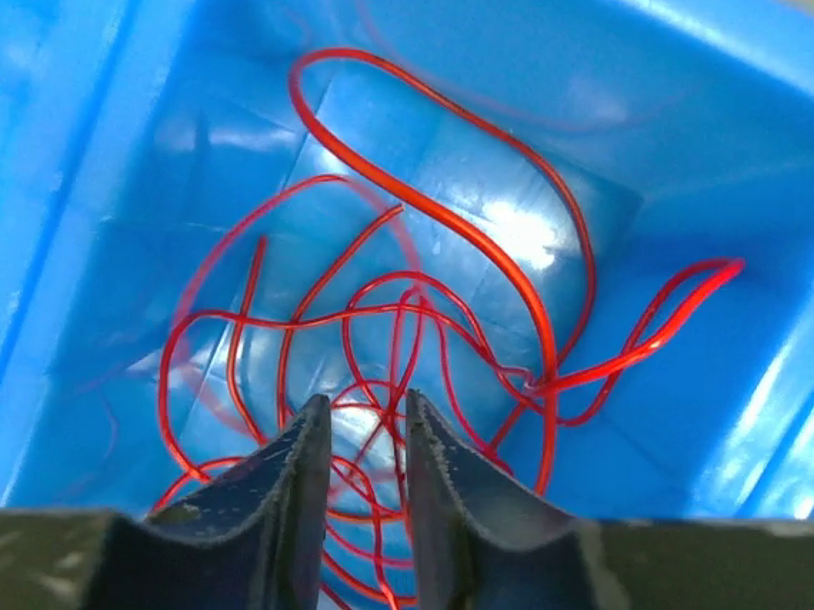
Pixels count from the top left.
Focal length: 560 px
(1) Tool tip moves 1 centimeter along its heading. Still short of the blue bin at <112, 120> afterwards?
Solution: Yes
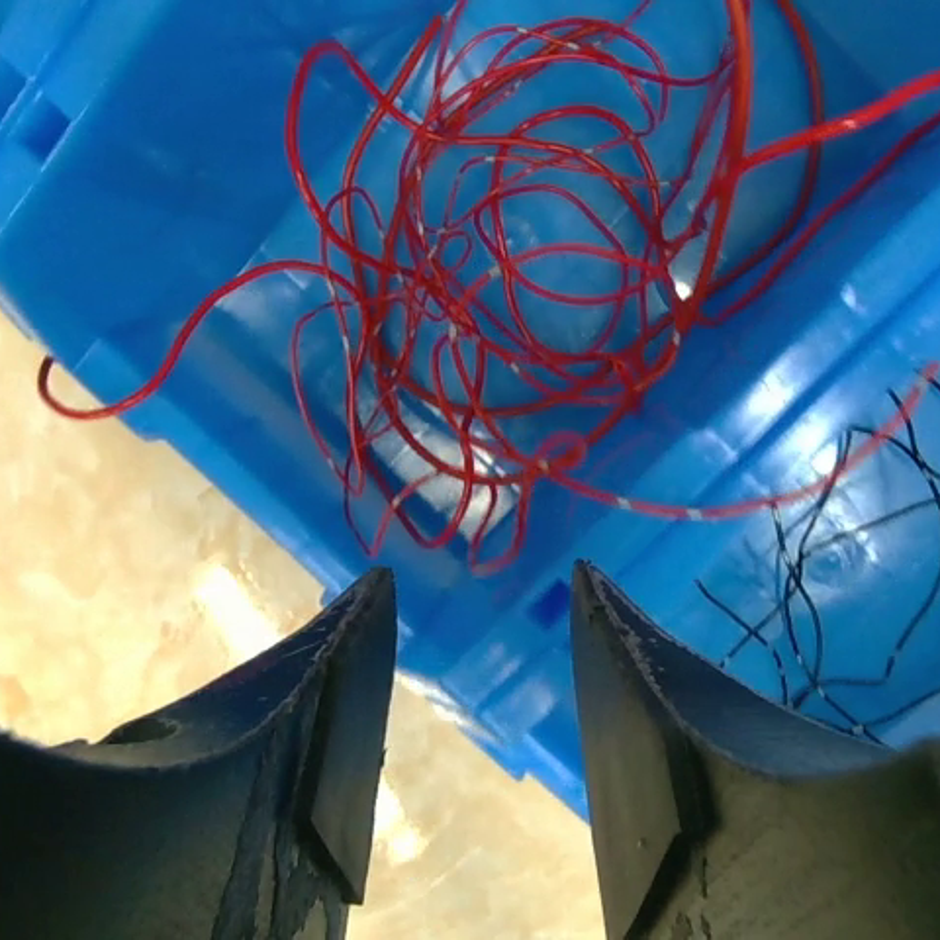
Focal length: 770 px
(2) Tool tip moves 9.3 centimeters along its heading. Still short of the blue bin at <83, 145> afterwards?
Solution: No
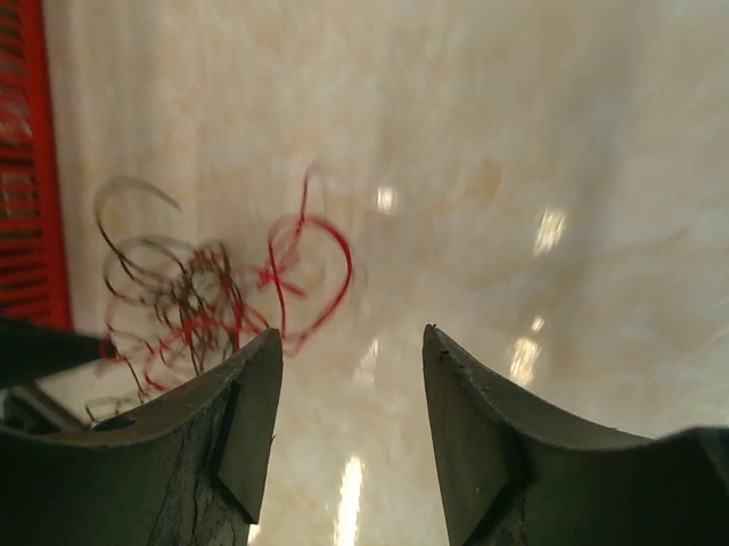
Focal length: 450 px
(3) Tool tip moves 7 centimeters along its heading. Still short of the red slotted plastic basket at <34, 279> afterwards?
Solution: Yes
